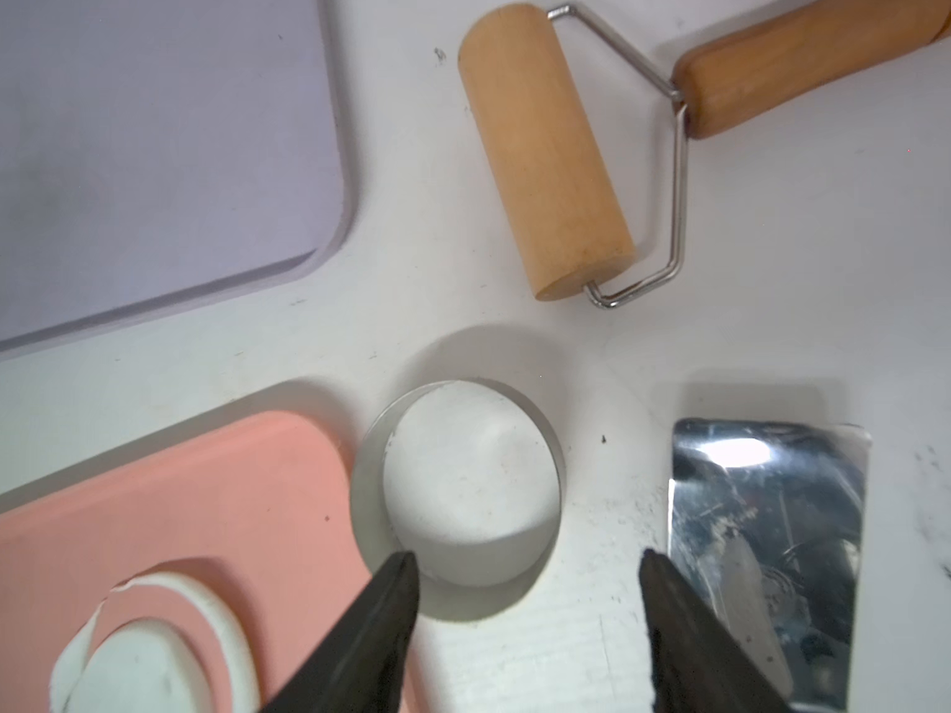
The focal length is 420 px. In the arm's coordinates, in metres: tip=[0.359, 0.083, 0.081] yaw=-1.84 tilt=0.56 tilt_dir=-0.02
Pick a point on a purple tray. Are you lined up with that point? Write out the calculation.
Purple tray: pixel (115, 129)
Spot straight below the gripper: (552, 487)
Offset right in the image ≈ -0.229 m
Offset up in the image ≈ 0.161 m
Image right, in the arm's axes = (cos(yaw), sin(yaw)) = (cos(-1.84), sin(-1.84)) = (-0.266, -0.964)
Image up, in the arm's axes = (-sin(yaw), cos(yaw)) = (0.964, -0.266)
Move = offset right × image right + offset up × image up = -0.229 × (-0.266, -0.964) + 0.161 × (0.964, -0.266) = (0.216, 0.178) m
Target = tip + move = (0.359, 0.083) + (0.216, 0.178) = (0.575, 0.261) m
Length of the move = √(0.216² + 0.178²) = 0.280 m
Lined up (within 0.02 m)? 0.280 ≥ 0.02, so no
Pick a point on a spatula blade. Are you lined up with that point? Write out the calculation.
Spatula blade: pixel (771, 515)
Spot straight below the gripper: (552, 487)
Offset right in the image ≈ 0.079 m
Offset up in the image ≈ -0.003 m
Image right, in the arm's axes = (cos(yaw), sin(yaw)) = (cos(-1.84), sin(-1.84)) = (-0.266, -0.964)
Image up, in the arm's axes = (-sin(yaw), cos(yaw)) = (0.964, -0.266)
Move = offset right × image right + offset up × image up = 0.079 × (-0.266, -0.964) + (-0.003) × (0.964, -0.266) = (-0.024, -0.075) m
Target = tip + move = (0.359, 0.083) + (-0.024, -0.075) = (0.335, 0.008) m
Length of the move = √((-0.024)² + (-0.075)²) = 0.079 m
Lined up (within 0.02 m)? 0.079 ≥ 0.02, so no
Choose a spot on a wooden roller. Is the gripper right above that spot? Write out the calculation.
Wooden roller: pixel (547, 148)
Spot straight below the gripper: (552, 487)
Offset right in the image ≈ 0.002 m
Offset up in the image ≈ 0.115 m
Image right, in the arm's axes = (cos(yaw), sin(yaw)) = (cos(-1.84), sin(-1.84)) = (-0.266, -0.964)
Image up, in the arm's axes = (-sin(yaw), cos(yaw)) = (0.964, -0.266)
Move = offset right × image right + offset up × image up = 0.002 × (-0.266, -0.964) + 0.115 × (0.964, -0.266) = (0.110, -0.033) m
Target = tip + move = (0.359, 0.083) + (0.110, -0.033) = (0.469, 0.050) m
Length of the move = √(0.110² + (-0.033)²) = 0.115 m
Lined up (within 0.02 m)? 0.115 ≥ 0.02, so no
